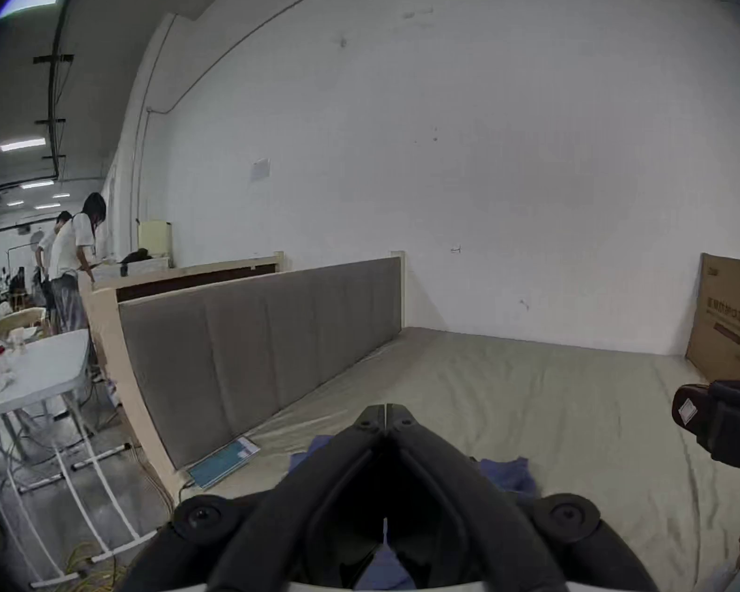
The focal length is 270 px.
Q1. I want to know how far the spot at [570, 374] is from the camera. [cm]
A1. ~71.0 cm

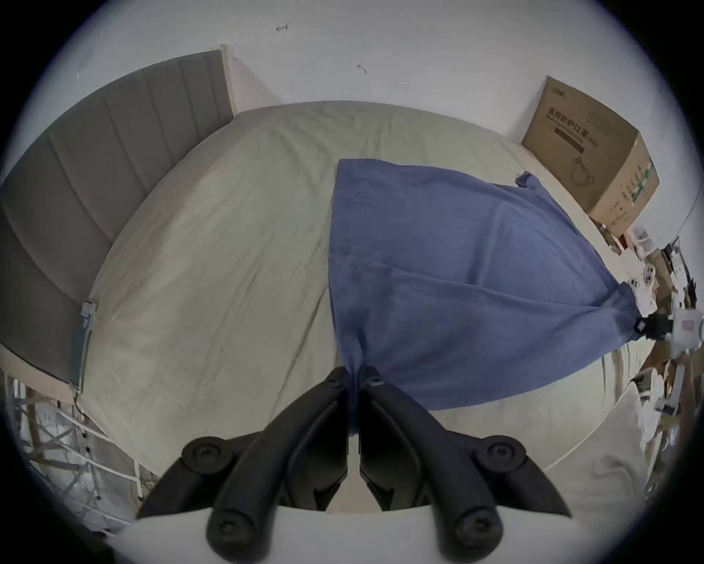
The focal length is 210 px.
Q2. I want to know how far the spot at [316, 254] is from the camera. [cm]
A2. ~23.8 cm

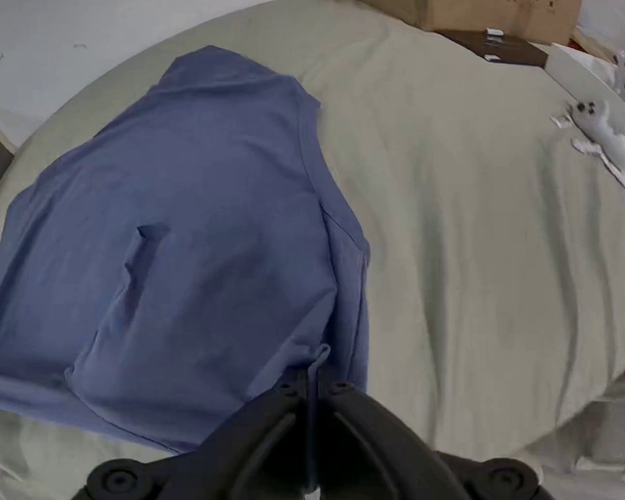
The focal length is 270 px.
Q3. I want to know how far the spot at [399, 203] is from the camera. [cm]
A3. ~20.1 cm

